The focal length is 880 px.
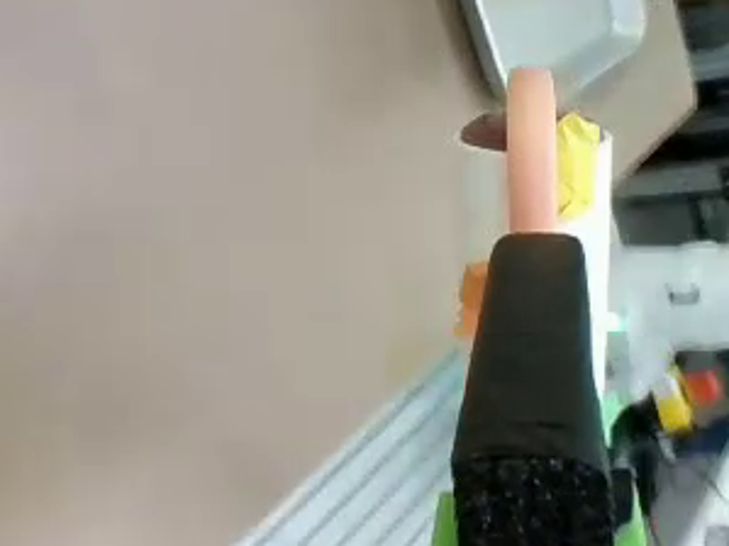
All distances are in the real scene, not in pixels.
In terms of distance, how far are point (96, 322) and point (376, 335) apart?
0.21 meters

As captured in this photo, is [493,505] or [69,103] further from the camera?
[69,103]

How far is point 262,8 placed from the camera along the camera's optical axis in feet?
1.71

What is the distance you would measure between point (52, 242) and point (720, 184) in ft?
6.28

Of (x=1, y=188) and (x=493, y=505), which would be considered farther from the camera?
(x=1, y=188)

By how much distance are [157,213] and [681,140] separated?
6.360 ft

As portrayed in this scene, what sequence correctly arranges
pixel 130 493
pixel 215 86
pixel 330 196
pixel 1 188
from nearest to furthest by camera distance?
pixel 1 188 → pixel 130 493 → pixel 215 86 → pixel 330 196

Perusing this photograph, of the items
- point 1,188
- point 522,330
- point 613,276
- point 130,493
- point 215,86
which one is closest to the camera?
point 522,330

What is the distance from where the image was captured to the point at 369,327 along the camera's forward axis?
0.58 meters

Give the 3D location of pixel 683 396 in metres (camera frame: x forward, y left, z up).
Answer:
(1.093, -0.413, -0.163)

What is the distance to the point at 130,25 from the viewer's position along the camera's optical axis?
0.45 metres

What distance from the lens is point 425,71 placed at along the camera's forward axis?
0.63 meters

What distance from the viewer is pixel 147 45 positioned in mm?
461

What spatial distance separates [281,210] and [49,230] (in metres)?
0.15

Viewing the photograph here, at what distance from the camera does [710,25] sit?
1.85 metres

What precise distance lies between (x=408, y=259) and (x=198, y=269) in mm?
177

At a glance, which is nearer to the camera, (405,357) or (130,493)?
(130,493)

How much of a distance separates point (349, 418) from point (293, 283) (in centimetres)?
9.8

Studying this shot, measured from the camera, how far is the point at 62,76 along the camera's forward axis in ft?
1.39

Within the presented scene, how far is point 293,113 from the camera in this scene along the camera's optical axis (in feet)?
1.77

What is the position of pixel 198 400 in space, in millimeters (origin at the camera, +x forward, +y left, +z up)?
(484, 93, -71)

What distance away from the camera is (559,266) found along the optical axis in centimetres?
15.6

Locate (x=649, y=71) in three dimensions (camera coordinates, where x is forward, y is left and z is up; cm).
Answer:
(89.7, -30.3, 21.6)
